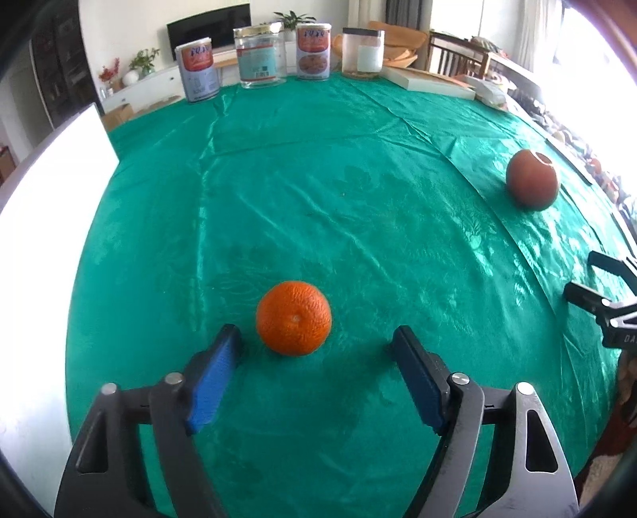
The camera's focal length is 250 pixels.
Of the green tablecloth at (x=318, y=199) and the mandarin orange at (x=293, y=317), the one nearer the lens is the mandarin orange.
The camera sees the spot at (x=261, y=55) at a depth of 29.9 centimetres.
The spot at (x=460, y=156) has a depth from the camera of 22.5 centimetres.
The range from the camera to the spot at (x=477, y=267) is 14.4 centimetres.
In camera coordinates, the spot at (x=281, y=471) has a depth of 8.4 centimetres.
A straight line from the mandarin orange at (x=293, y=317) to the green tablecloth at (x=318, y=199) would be 10.5 centimetres long.
